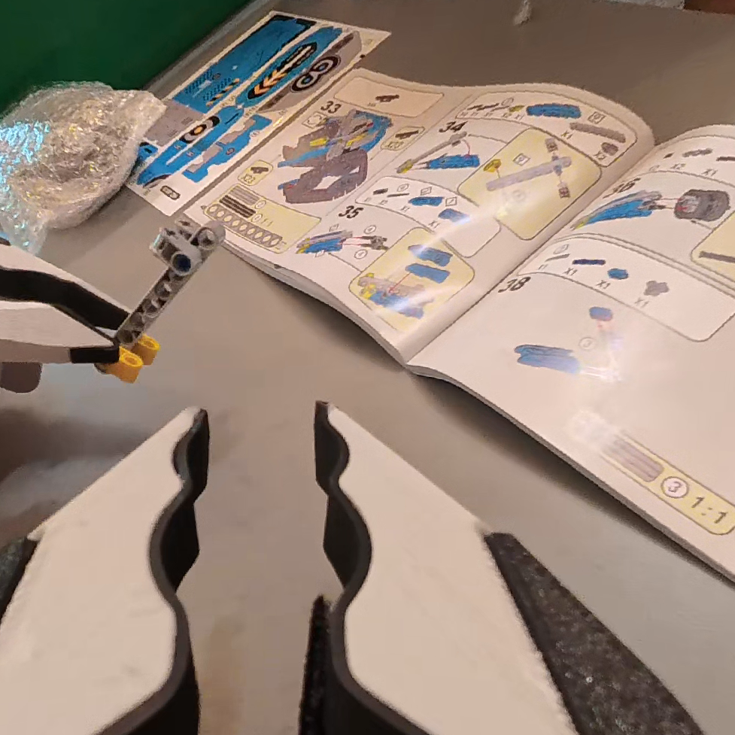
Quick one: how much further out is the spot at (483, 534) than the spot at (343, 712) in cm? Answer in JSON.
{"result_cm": 2.7}

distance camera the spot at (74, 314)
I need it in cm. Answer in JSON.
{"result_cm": 19.5}

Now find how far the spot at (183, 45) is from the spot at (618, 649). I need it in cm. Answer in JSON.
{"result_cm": 51.8}

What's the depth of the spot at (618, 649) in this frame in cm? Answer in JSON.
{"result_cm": 7.6}

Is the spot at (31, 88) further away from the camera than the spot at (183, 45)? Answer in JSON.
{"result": false}

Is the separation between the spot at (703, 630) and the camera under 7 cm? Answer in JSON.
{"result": false}

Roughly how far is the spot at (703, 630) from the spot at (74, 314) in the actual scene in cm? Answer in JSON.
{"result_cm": 20.1}

